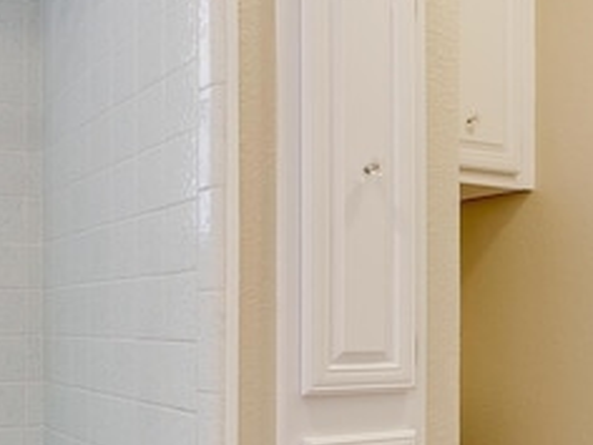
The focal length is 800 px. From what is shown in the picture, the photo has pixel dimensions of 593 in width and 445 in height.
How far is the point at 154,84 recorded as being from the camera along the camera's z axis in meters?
1.51

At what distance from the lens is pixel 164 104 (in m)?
1.48

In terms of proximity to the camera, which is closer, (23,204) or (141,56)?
(141,56)

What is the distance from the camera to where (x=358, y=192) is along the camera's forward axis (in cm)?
142

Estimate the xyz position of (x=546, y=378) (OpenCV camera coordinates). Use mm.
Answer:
(691, 460, 2500)

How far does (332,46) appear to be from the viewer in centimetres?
141

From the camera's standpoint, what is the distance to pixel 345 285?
54.5 inches

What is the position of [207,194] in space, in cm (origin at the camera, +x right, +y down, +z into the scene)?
(-15, -4, 133)

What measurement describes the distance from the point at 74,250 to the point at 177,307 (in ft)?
1.76

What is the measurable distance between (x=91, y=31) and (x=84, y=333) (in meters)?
0.67

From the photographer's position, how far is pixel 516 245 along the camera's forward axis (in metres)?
2.61

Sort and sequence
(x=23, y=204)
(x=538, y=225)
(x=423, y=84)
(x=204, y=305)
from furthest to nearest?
(x=538, y=225) > (x=23, y=204) > (x=423, y=84) > (x=204, y=305)

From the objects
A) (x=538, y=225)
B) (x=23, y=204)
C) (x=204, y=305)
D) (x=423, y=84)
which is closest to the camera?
(x=204, y=305)

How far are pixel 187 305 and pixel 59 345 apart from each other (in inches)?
26.7

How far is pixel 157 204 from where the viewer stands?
148 centimetres

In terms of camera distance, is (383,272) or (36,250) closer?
(383,272)

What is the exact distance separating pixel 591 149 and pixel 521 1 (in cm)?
47

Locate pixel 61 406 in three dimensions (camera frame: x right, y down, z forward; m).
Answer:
(-0.57, 0.45, 1.86)

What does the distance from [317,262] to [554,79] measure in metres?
1.44

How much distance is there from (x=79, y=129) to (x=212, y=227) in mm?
660

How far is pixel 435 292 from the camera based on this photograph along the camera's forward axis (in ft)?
5.16

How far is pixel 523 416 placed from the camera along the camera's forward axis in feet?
8.38

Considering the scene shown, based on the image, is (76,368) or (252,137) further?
(76,368)
